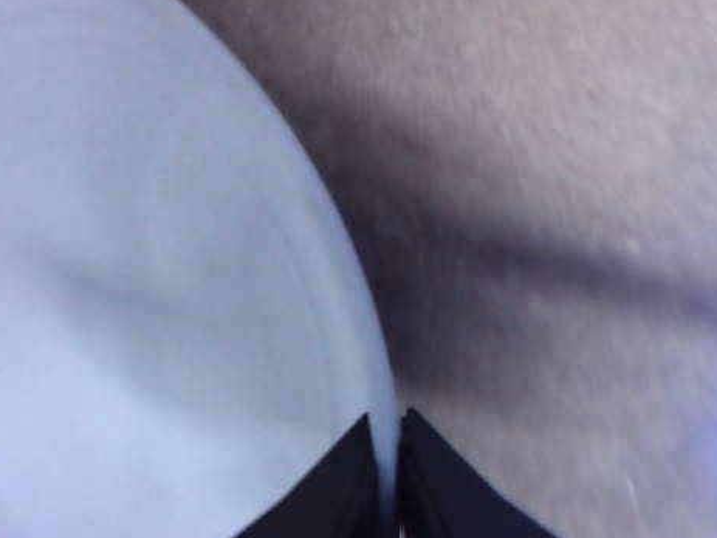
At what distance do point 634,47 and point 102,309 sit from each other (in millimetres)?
140

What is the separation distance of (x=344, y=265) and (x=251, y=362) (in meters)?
0.03

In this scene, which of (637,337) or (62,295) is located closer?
(637,337)

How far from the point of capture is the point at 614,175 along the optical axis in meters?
0.16

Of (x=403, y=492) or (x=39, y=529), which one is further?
(x=39, y=529)

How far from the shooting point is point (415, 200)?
0.17 metres

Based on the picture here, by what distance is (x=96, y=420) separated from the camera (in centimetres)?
18.7

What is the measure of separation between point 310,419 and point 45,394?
8.1 cm

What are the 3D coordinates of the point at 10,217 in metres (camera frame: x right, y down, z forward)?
(-0.087, -0.013, 0.181)

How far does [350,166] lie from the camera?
0.18 meters

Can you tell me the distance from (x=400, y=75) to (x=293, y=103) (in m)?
0.03

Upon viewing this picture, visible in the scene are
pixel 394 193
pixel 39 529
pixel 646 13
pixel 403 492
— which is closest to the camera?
pixel 403 492

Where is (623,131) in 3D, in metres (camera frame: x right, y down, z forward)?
(0.060, -0.031, 0.157)

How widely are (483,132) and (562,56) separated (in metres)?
0.02

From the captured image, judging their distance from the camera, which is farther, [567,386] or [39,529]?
[39,529]

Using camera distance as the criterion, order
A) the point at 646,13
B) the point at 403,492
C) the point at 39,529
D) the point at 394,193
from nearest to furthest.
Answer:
the point at 403,492, the point at 646,13, the point at 394,193, the point at 39,529

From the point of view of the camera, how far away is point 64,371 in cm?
18.9

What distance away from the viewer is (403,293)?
0.18m

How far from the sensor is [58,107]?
0.536 feet

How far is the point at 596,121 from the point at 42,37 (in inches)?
4.84

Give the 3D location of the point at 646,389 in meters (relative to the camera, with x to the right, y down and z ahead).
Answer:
(0.068, 0.028, 0.162)

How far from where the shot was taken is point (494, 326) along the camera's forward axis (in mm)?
171

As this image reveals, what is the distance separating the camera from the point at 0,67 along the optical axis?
162 millimetres
